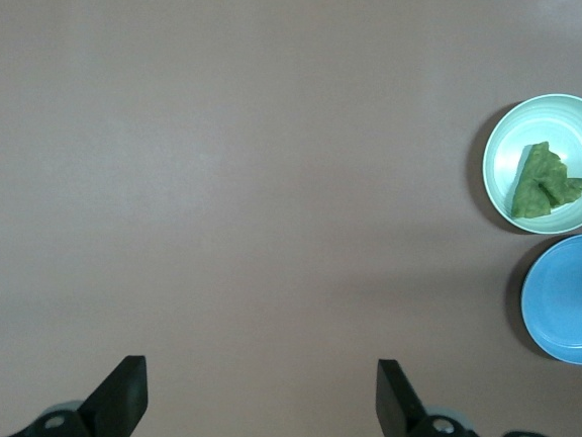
I'd like the distance from the camera to the table at x=261, y=372. (Use "NOT_FOUND" if it's out of view.) 23.7 inches
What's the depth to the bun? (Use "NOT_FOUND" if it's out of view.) NOT_FOUND
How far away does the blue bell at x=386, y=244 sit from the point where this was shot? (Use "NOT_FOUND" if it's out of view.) NOT_FOUND
What depth would a depth sensor at the camera report for the mint plate? (Use "NOT_FOUND" if it's out of view.) 22.8 inches
Can you estimate how far point x=25, y=100 is from point x=544, y=214? 31.0 inches
Quick one: depth of point x=195, y=10? 22.5 inches
Can the camera see the lettuce right now? yes
